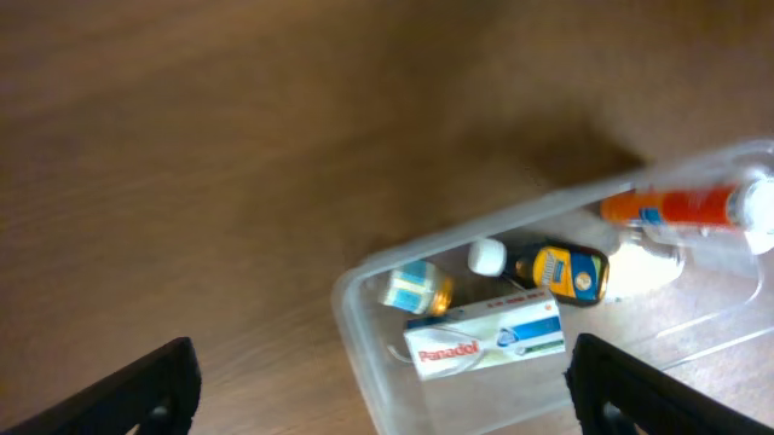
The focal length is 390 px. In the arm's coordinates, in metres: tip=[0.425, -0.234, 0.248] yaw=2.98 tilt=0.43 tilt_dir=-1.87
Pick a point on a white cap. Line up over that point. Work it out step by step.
White cap: pixel (487, 249)
Spot straight below the gripper: (368, 248)
Error right in the picture: about 0.099 m
Error up in the picture: about 0.002 m
Picture right, in the arm's axes = (cos(yaw), sin(yaw)) = (cos(2.98), sin(2.98)) = (-0.987, 0.161)
Picture up, in the arm's axes = (-sin(yaw), cos(yaw)) = (-0.161, -0.987)
Move = error right * picture right + error up * picture up = 0.099 * (-0.987, 0.161) + 0.002 * (-0.161, -0.987) = (-0.098, 0.014) m
Target = tip + move = (0.425, -0.234) + (-0.098, 0.014) = (0.327, -0.220) m
Distance to move = sqrt((-0.098)^2 + 0.014^2) = 0.099 m
Already lined up (within 0.02 m)? 0.099 >= 0.02, so no
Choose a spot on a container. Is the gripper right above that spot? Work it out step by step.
Container: pixel (686, 307)
Spot straight below the gripper: (368, 248)
Error right in the picture: about 0.306 m
Error up in the picture: about -0.057 m
Picture right, in the arm's axes = (cos(yaw), sin(yaw)) = (cos(2.98), sin(2.98)) = (-0.987, 0.161)
Picture up, in the arm's axes = (-sin(yaw), cos(yaw)) = (-0.161, -0.987)
Move = error right * picture right + error up * picture up = 0.306 * (-0.987, 0.161) + (-0.057) * (-0.161, -0.987) = (-0.293, 0.106) m
Target = tip + move = (0.425, -0.234) + (-0.293, 0.106) = (0.132, -0.128) m
Distance to move = sqrt((-0.293)^2 + 0.106^2) = 0.312 m
Lined up (within 0.02 m)? 0.312 >= 0.02, so no
